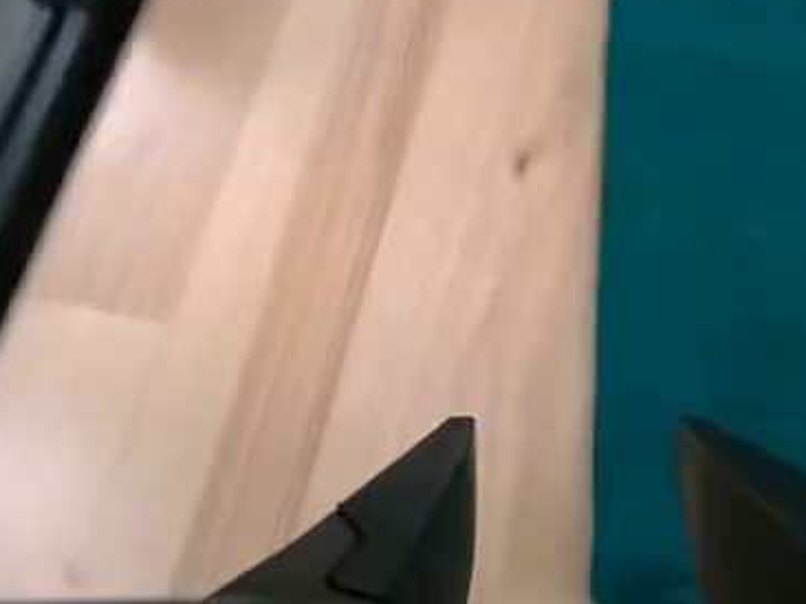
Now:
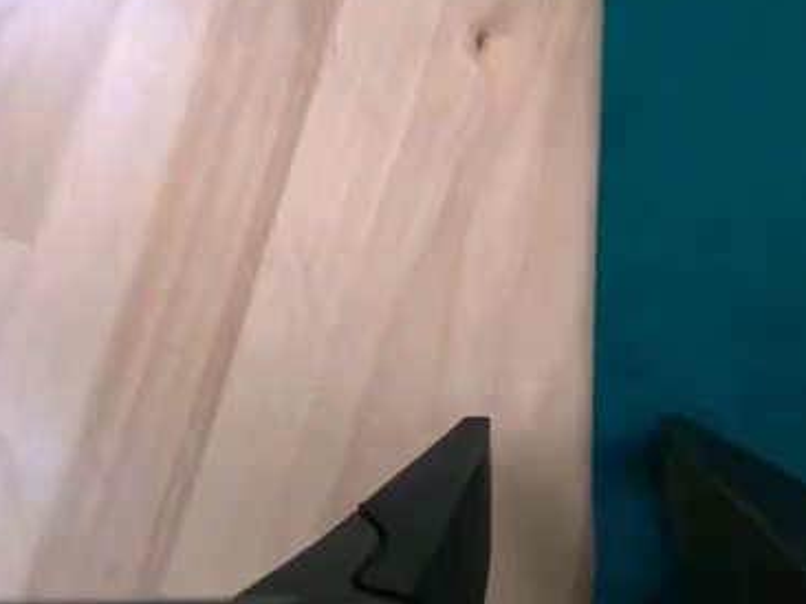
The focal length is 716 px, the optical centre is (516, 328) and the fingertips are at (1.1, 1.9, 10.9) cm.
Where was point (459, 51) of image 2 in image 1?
[504, 175]
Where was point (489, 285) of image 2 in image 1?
[529, 352]
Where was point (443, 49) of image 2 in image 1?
[492, 174]
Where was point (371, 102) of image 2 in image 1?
[435, 214]
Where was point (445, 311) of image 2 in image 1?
[495, 375]
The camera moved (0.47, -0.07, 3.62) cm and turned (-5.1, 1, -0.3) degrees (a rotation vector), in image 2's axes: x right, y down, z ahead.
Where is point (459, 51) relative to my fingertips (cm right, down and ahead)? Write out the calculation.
Same point in image 1: (504, 175)
Lens distortion: small
Without the rotation = (504, 175) rotated by (5.1, -1, 0.3) degrees = (492, 107)
Disparity in y = 107 - 51 = 56 px
Pixels from centre = 107 - 328 = -221 px
Depth = (focal length * move down - pixels from centre * move ahead) / disparity = (716 * (-0.07) - (-221) * 3.62) / 56 = (-50.12 - (-800.02)) / 56 = 749.9 / 56 = 13.4 cm
Right of the camera = (x - centre x) * depth / focal length = (459 - 516) * 13.4 / 716 = -1.1 cm
Down from the camera = (y - centre y) * depth / focal length = (51 - 328) * 13.4 / 716 = -5.2 cm
From the fingertips = (right, down, depth) - fingertips = (-1.1, -5.2, 13.4) - (1.1, 1.9, 10.9) = (-2.2, -7.1, 2.5) cm
If I closed now, would that point be between the fingertips? no
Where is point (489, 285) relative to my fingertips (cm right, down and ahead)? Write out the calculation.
Same point in image 1: (529, 352)
Lens distortion: small
Without the rotation = (529, 352) rotated by (5.1, -1, 0.3) degrees = (517, 288)
Disparity in x = 517 - 489 = 28 px
Pixels from centre = 517 - 516 = 1 px
Depth = (focal length * move right - pixels from centre * move ahead) / disparity = (716 * 0.47 - 1 * 3.62) / 28 = (336.52 - 3.62) / 28 = 332.9 / 28 = 11.9 cm
Right of the camera = (x - centre x) * depth / focal length = (489 - 516) * 11.9 / 716 = -0.4 cm
Down from the camera = (y - centre y) * depth / focal length = (285 - 328) * 11.9 / 716 = -0.7 cm
From the fingertips = (right, down, depth) - fingertips = (-0.4, -0.7, 11.9) - (1.1, 1.9, 10.9) = (-1.5, -2.6, 1.0) cm
If I closed now, would that point be between the fingertips? no
